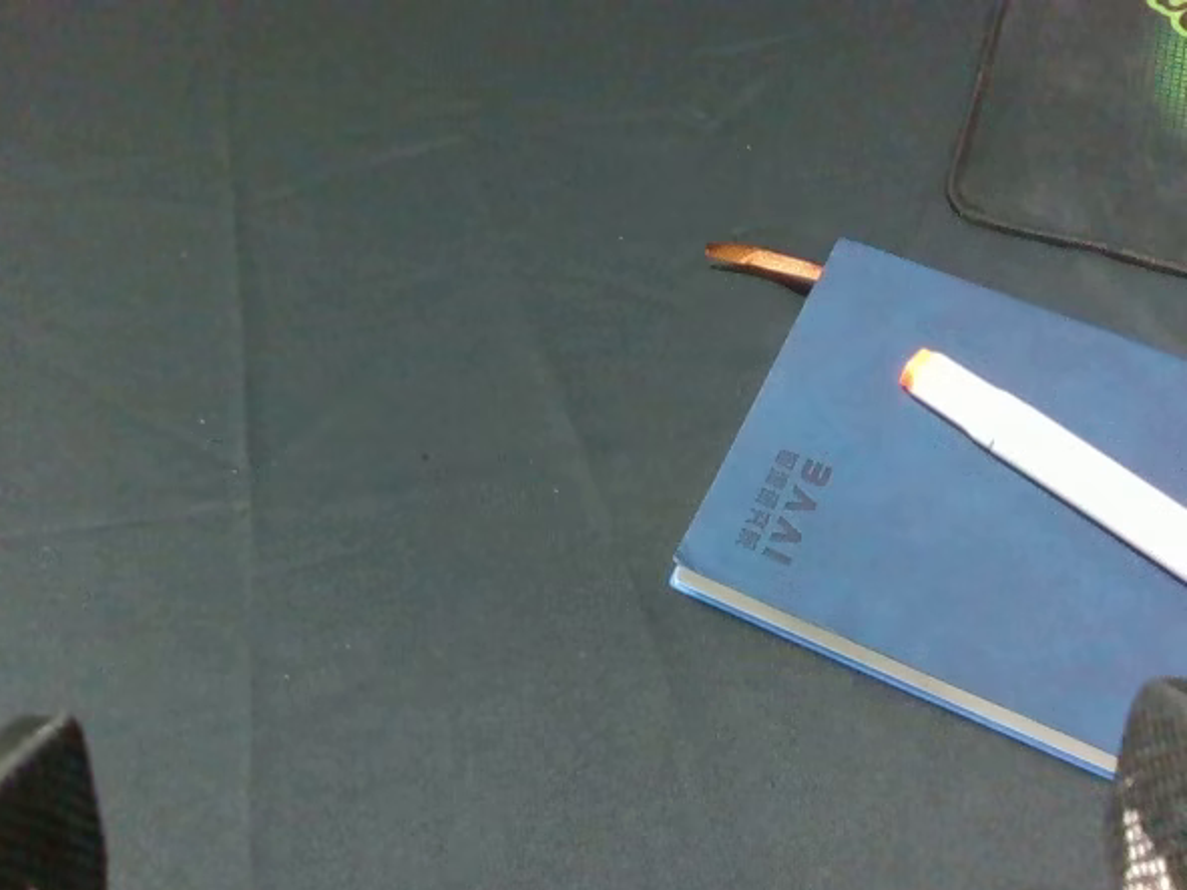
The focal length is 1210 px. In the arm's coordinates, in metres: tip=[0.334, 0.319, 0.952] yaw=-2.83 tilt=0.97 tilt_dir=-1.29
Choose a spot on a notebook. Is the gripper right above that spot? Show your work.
Notebook: pixel (906, 565)
Going straight down, the gripper lands: below the picture
Error right in the picture ≈ 0.116 m
Error up in the picture ≈ 0.139 m
Picture right, in the arm's axes = (cos(yaw), sin(yaw)) = (cos(-2.83), sin(-2.83)) = (-0.952, -0.307)
Picture up, in the arm's axes = (-sin(yaw), cos(yaw)) = (0.307, -0.952)
Move = error right × picture right + error up × picture up = 0.116 × (-0.952, -0.307) + 0.139 × (0.307, -0.952) = (-0.068, -0.168) m
Goal = tip + move = (0.334, 0.319) + (-0.068, -0.168) = (0.266, 0.151) m
Distance to move = √((-0.068)² + (-0.168)²) = 0.181 m
Lined up (within 0.02 m)? 0.181 ≥ 0.02, so no
